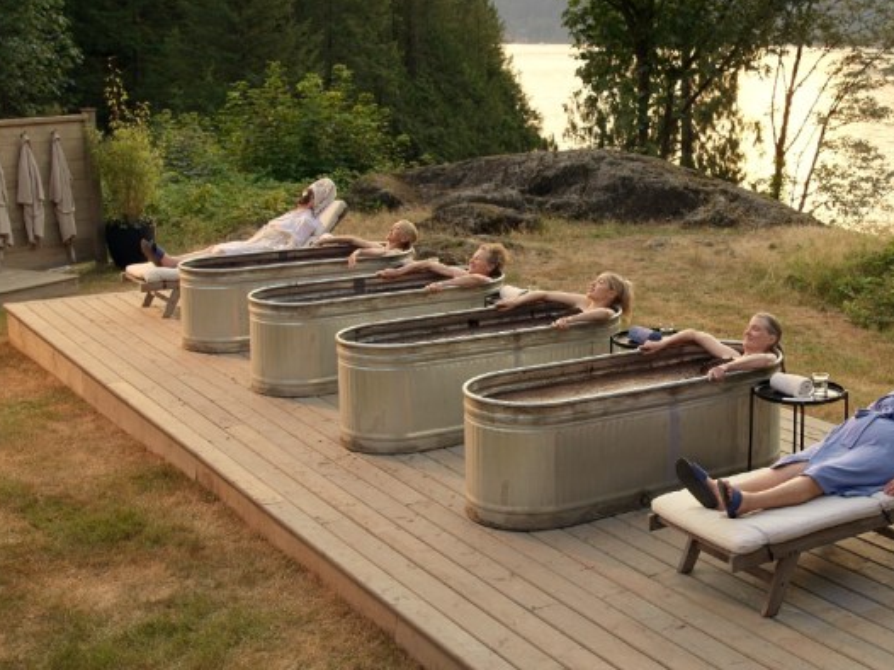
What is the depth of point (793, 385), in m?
6.758
